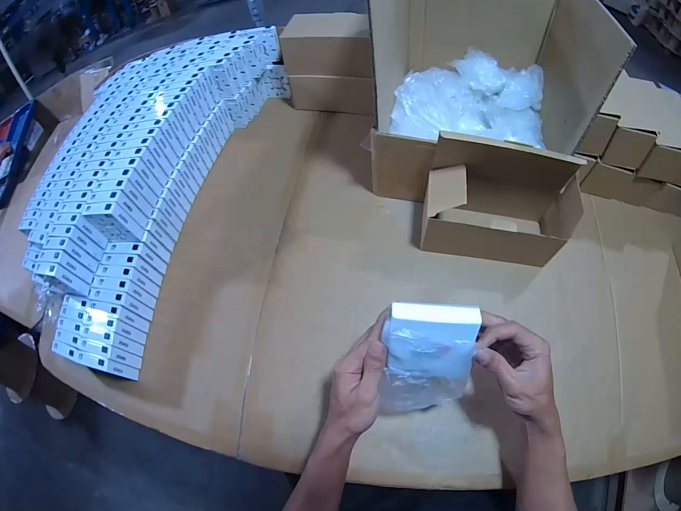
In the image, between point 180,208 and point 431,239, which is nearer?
point 431,239

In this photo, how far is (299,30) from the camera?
540mm

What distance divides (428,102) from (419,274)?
0.287 metres

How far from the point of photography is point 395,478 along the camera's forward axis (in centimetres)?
37.3

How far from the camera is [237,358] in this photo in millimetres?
478

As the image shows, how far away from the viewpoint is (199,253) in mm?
565

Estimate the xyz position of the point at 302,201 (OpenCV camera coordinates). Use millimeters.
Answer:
(-70, -96, 594)

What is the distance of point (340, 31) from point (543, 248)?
51.4 cm

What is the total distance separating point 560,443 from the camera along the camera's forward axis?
275mm

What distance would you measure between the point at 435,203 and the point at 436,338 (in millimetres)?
210

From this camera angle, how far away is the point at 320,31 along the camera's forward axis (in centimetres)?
52.9

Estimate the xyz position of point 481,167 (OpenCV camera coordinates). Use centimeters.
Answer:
(24.9, -16.2, 54.8)

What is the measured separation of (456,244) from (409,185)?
4.63 inches

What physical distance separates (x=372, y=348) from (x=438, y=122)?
375 mm

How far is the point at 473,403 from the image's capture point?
411 mm

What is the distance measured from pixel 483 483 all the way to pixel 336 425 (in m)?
0.239

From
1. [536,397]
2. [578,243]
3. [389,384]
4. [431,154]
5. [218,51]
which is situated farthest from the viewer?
[218,51]

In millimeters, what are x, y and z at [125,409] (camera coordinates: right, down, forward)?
(-394, 261, 458)

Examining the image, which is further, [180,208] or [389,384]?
[180,208]

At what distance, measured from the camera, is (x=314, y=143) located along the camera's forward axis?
659mm

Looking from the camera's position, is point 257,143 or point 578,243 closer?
point 578,243

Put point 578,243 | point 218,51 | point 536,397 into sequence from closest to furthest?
point 536,397 < point 578,243 < point 218,51

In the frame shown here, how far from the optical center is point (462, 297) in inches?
18.73
